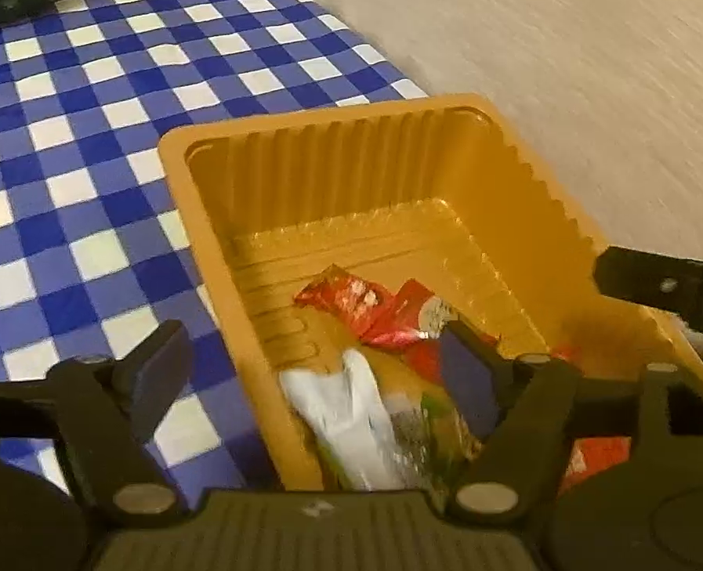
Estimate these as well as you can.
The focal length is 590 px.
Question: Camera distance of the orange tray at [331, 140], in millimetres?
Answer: I'd say 311 millimetres.

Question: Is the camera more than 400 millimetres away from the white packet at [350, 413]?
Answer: no

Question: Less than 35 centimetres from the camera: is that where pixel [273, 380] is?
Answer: yes

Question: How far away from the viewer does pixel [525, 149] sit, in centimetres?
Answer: 33.1 centimetres.

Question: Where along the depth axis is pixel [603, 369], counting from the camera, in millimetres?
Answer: Looks like 300 millimetres.

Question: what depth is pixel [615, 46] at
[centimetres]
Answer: Maybe 31.3 centimetres.

